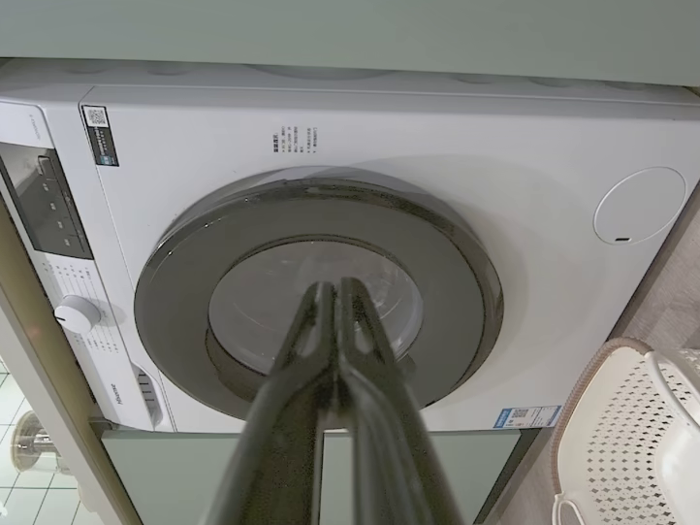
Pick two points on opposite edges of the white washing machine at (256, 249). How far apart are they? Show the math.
Real span ≈ 82.4 cm
Edge pixels: (25, 242), (650, 262)
Span in pixels = √((650 - 25)² + (262 - 242)²) = 625 px
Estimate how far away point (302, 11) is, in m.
0.43
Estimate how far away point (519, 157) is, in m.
0.52
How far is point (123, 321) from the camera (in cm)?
64.9
